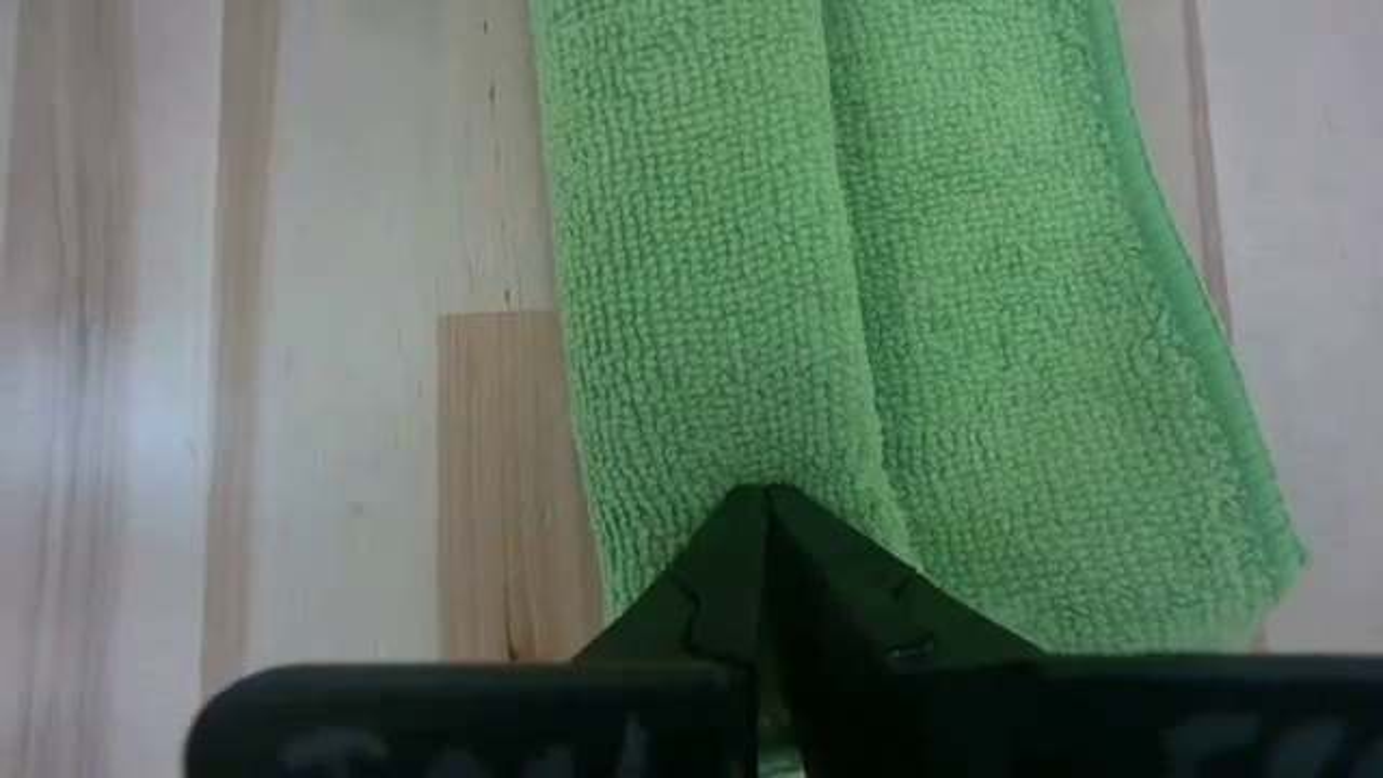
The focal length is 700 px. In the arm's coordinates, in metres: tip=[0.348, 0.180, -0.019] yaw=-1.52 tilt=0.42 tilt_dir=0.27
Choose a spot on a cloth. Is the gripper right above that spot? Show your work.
Cloth: at (735, 379)
Where the gripper would land: (762, 512)
Error right in the image ≈ -0.004 m
Error up in the image ≈ 0.020 m
Image right, in the arm's axes = (cos(yaw), sin(yaw)) = (cos(-1.52), sin(-1.52)) = (0.051, -0.999)
Image up, in the arm's axes = (-sin(yaw), cos(yaw)) = (0.999, 0.051)
Move = error right × image right + error up × image up = -0.004 × (0.051, -0.999) + 0.020 × (0.999, 0.051) = (0.020, 0.005) m
New position = tip + move = (0.348, 0.180) + (0.020, 0.005) = (0.368, 0.185) m
Distance to move = √(0.020² + 0.005²) = 0.021 m
Lined up (within 0.02 m)? 0.021 ≥ 0.02, so no
